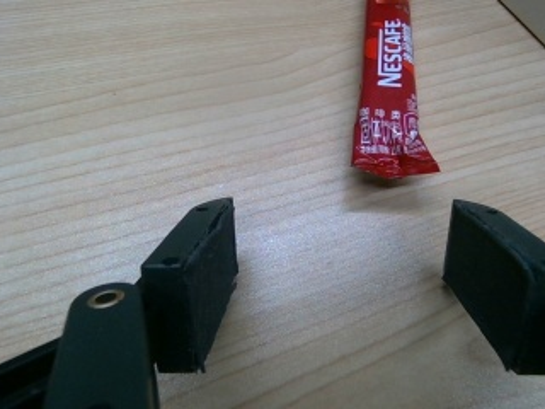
Is the gap between the camera and pixel column 157, row 126 smaller than 2.2 inches? Yes or no?
no
Would pixel column 123, row 130 be farther from the viewpoint than pixel column 36, row 53? Yes or no?
no
Depth to the red Nescafe stick at column 389, row 94, please.
4.9 inches
With pixel column 278, row 300 as zero, what's the depth of pixel column 97, row 159?
1.0 inches
I'm wondering how far pixel column 213, row 103 is from the red Nescafe stick at column 389, row 94.
2.6 inches
Depth estimate for pixel column 58, row 60, please.
6.3 inches
Give the depth of pixel column 213, row 103 relative to the camera.
5.7 inches
